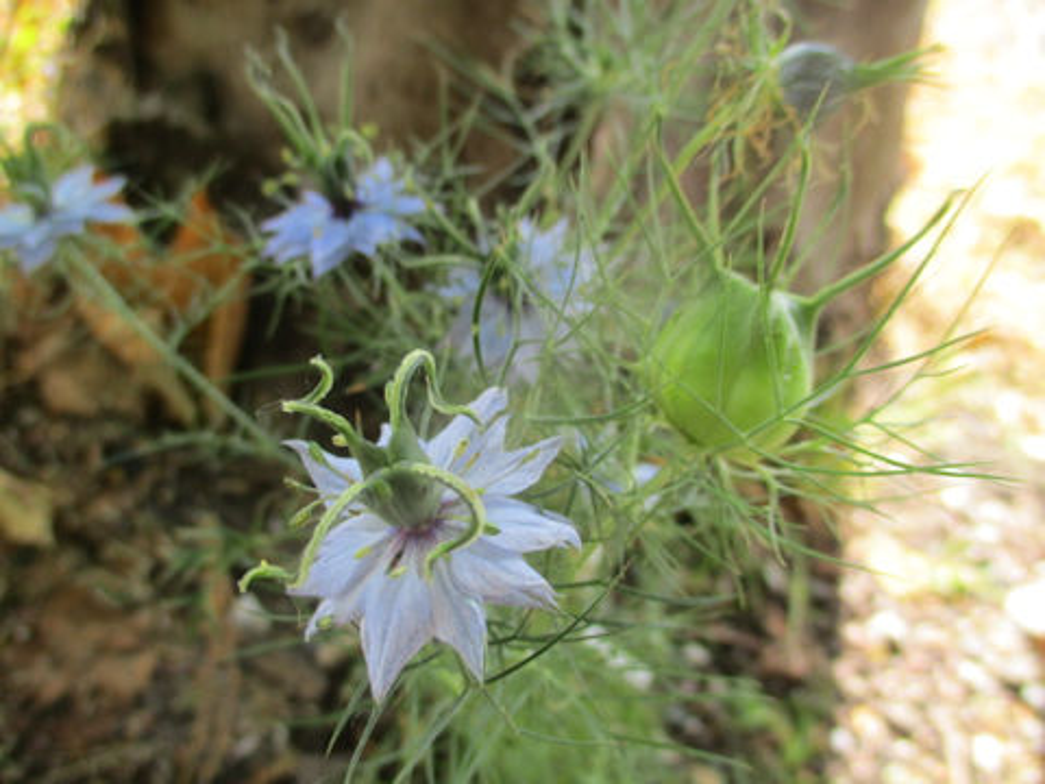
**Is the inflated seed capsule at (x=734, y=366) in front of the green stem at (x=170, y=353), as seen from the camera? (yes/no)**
yes

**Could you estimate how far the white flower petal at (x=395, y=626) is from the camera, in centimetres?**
15 cm

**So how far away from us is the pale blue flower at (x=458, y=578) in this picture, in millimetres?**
152 mm

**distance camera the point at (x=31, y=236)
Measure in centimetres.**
24 cm

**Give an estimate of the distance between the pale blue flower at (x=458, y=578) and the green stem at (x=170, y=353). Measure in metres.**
0.11 m

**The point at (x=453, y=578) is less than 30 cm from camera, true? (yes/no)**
yes

